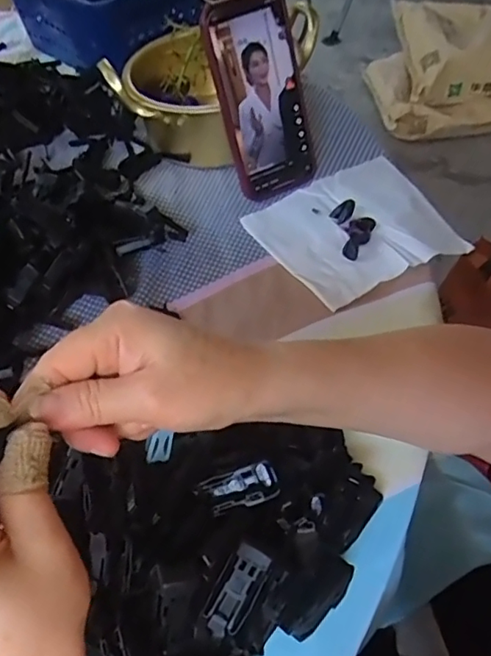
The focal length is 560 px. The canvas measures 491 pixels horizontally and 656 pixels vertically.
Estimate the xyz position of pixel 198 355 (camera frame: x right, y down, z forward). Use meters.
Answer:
(-0.020, 0.012, 0.241)

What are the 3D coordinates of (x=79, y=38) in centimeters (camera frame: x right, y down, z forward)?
(-20.7, -35.8, 71.2)

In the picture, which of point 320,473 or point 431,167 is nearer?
point 320,473

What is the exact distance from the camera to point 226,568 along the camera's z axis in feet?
0.903

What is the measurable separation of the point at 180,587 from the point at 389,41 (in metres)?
2.617

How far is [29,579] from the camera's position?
7.36 inches

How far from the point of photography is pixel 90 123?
0.631 metres

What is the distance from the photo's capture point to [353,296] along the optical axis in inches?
17.74

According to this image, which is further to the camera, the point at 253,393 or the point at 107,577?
the point at 107,577

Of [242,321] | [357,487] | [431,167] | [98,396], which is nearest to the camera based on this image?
[98,396]

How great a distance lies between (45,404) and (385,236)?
355mm

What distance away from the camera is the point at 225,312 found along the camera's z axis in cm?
44.4

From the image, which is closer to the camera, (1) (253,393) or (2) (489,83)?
(1) (253,393)

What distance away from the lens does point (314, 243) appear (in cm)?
49.3

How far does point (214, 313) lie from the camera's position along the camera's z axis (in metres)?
0.443

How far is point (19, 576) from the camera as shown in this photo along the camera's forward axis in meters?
0.186

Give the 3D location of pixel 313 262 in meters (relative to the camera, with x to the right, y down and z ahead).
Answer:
(0.056, -0.054, 0.479)

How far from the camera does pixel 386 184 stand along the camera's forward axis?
55.9 cm

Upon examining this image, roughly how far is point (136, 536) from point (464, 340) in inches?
8.73

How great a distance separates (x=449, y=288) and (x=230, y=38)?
1.560 feet

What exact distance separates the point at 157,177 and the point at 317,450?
0.357 meters

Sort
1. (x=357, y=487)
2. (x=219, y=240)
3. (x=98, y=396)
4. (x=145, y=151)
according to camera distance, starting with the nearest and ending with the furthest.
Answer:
(x=98, y=396) → (x=357, y=487) → (x=219, y=240) → (x=145, y=151)

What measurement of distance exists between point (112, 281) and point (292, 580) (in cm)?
27.4
